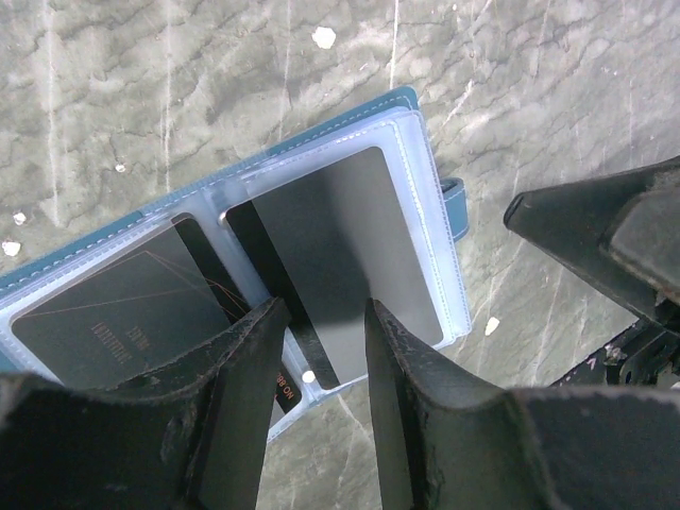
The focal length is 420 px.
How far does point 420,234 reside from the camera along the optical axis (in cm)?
14.8

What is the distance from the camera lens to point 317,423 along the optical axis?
0.596 feet

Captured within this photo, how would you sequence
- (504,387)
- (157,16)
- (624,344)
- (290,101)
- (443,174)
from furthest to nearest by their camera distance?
1. (624,344)
2. (504,387)
3. (443,174)
4. (290,101)
5. (157,16)

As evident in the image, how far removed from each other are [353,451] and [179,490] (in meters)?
0.15

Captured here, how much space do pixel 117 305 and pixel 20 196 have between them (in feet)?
0.12

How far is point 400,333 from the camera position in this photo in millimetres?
111

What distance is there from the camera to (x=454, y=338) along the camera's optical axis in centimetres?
17.0

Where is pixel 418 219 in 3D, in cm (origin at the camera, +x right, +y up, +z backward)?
(2.8, 1.3, -14.5)

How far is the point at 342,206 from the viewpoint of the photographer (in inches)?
5.40

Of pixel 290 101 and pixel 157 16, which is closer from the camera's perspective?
pixel 157 16

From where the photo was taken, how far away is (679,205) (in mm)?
87

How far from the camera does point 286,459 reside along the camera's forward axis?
180 millimetres

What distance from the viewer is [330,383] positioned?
0.545ft

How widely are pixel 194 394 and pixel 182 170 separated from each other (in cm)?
8.1

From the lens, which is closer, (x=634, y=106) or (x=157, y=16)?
(x=157, y=16)

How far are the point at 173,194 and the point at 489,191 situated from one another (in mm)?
134

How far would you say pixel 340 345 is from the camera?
0.16 metres

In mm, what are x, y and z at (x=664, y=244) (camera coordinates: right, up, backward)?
(70, 3, -89)

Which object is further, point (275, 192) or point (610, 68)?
point (610, 68)

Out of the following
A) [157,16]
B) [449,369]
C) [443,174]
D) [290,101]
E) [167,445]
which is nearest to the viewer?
[167,445]

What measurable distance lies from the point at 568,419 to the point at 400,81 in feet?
0.47

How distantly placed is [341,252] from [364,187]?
0.077ft

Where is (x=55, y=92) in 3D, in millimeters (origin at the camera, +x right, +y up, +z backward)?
(-74, 43, -107)
